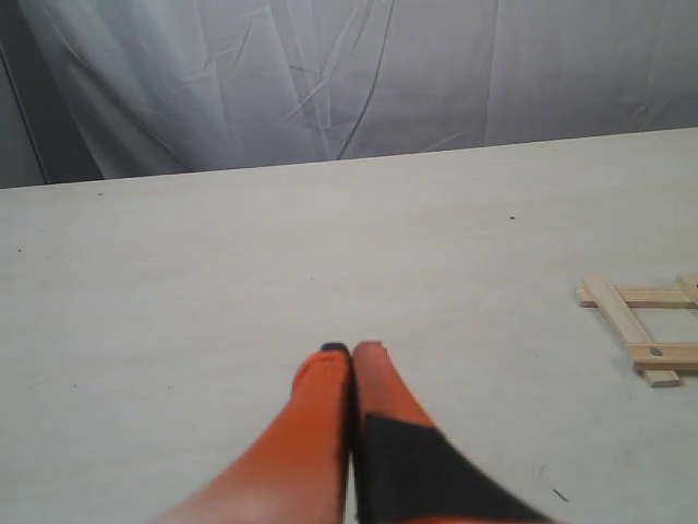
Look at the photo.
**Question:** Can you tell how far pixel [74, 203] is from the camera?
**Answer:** ~0.609m

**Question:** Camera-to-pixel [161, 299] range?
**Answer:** ~0.448m

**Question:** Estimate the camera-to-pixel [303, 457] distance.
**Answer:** ~0.073m

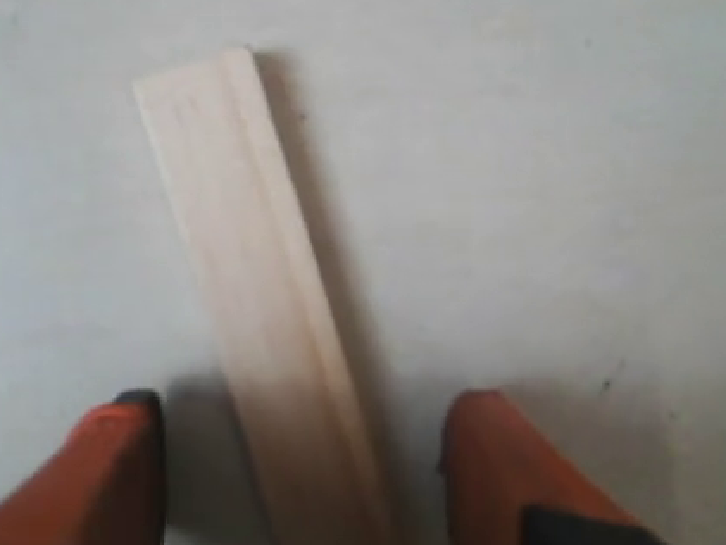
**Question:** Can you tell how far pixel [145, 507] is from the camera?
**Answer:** ~0.106m

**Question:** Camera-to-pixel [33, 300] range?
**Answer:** ~0.119m

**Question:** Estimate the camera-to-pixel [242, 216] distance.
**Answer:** ~0.120m

